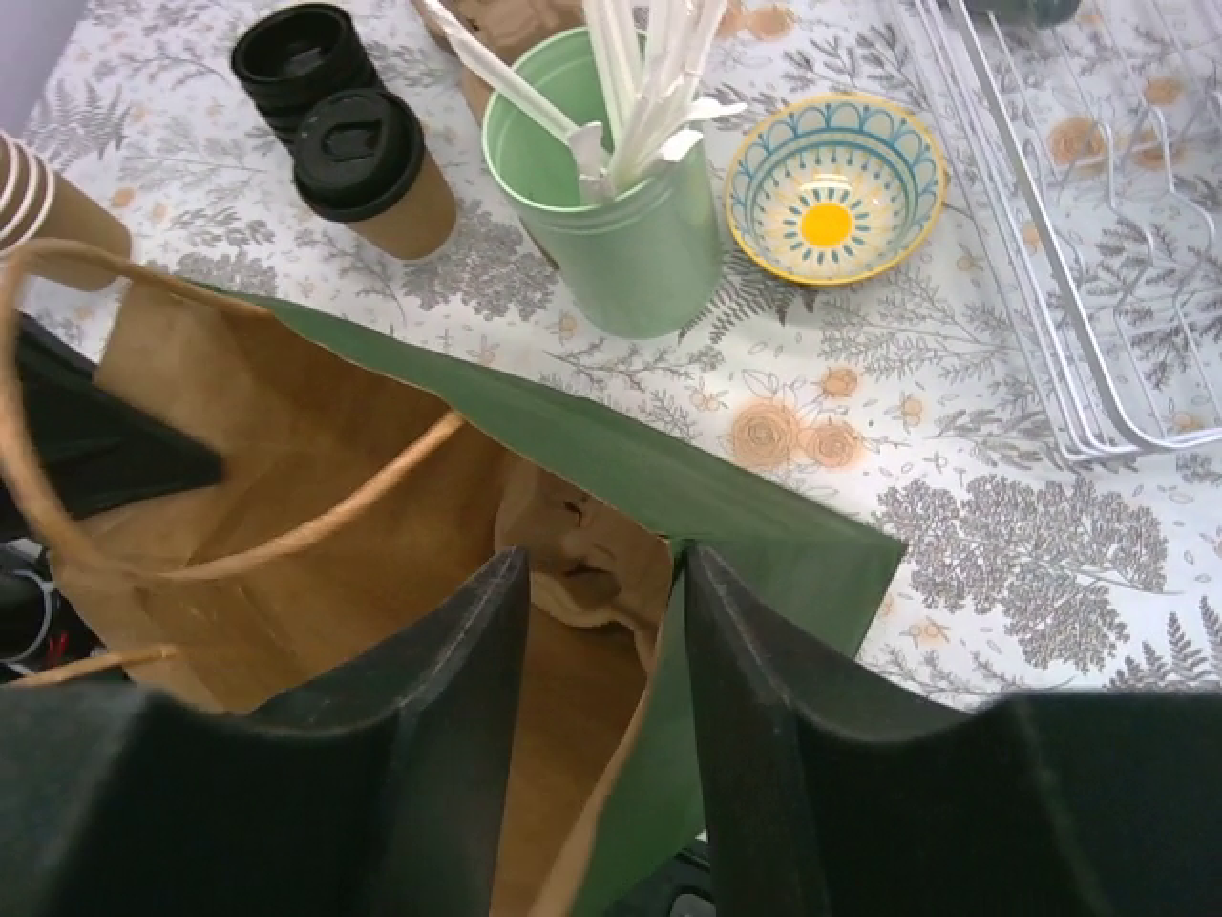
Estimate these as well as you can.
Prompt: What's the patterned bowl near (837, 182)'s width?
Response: 12.2 cm

